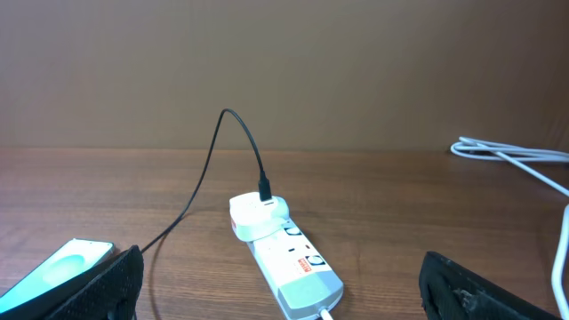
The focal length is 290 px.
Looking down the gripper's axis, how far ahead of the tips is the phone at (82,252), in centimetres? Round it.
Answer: 20 cm
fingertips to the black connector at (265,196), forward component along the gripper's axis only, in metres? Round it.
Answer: 0.23 m
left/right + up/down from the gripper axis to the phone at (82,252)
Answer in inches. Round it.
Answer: left 10 in, down 7 in
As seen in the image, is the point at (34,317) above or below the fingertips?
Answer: below
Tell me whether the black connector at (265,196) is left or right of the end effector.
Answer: left
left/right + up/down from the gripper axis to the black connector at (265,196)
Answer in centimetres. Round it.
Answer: left 2 cm, down 12 cm
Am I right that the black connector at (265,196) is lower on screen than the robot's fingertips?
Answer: no
